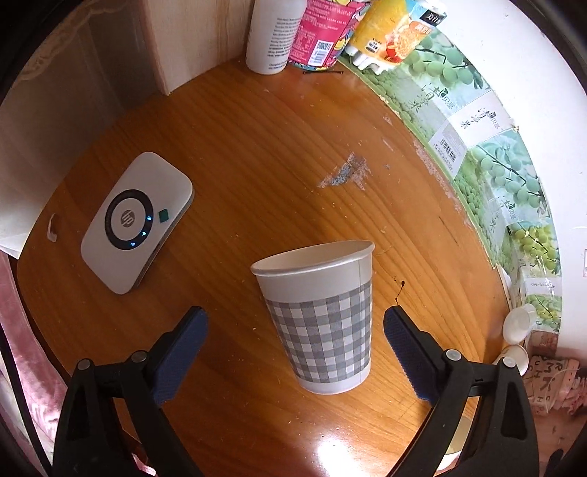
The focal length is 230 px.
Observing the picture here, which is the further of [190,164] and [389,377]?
[389,377]

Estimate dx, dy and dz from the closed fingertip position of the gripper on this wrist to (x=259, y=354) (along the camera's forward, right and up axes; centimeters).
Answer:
(2.3, -2.6, -4.7)

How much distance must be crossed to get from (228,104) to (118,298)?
0.18 m

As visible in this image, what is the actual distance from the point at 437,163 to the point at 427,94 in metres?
0.13

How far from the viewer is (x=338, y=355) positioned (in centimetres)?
10.9

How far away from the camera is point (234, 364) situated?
0.15 m

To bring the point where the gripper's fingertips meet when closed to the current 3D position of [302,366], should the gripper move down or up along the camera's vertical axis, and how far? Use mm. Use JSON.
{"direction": "down", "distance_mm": 35}

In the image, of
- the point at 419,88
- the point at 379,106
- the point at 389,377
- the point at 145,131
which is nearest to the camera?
the point at 145,131

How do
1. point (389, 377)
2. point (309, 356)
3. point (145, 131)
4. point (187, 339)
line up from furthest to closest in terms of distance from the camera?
point (389, 377), point (145, 131), point (309, 356), point (187, 339)

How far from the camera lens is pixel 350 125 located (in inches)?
7.59

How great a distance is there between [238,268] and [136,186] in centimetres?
9.6

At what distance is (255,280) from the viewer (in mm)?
159

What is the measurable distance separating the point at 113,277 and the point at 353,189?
0.20 meters

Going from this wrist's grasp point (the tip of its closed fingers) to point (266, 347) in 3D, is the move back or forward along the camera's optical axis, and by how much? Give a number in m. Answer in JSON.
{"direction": "forward", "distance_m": 0.025}

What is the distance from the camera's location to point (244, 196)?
0.16 meters

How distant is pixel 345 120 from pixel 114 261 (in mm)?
230

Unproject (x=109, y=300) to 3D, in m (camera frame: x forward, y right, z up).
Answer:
(0.127, -0.143, -0.043)

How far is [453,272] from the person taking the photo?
0.21 meters

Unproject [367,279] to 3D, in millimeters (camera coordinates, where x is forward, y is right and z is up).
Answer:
(110, 37, -17)

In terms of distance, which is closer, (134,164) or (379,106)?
(134,164)

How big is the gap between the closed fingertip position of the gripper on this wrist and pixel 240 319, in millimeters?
48

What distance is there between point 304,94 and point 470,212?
0.821ft

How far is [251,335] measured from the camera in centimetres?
15.4

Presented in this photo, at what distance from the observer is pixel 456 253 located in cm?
21.5

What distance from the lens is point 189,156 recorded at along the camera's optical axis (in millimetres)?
154

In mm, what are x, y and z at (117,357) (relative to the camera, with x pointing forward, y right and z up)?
(123, -143, -91)

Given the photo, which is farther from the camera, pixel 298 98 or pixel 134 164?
pixel 298 98
